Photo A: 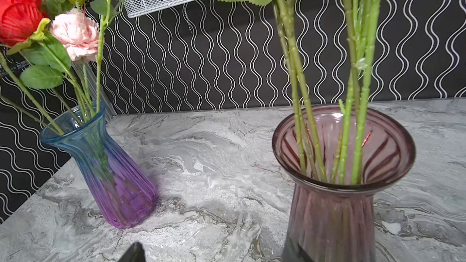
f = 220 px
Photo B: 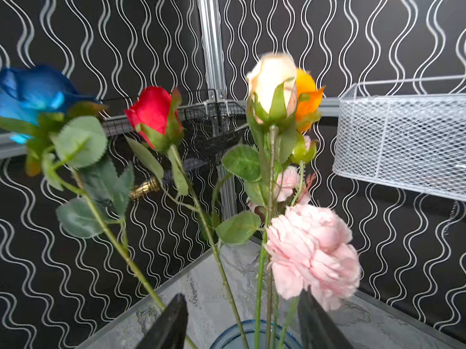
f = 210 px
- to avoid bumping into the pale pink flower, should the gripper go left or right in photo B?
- left
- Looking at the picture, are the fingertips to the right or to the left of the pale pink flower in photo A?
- right
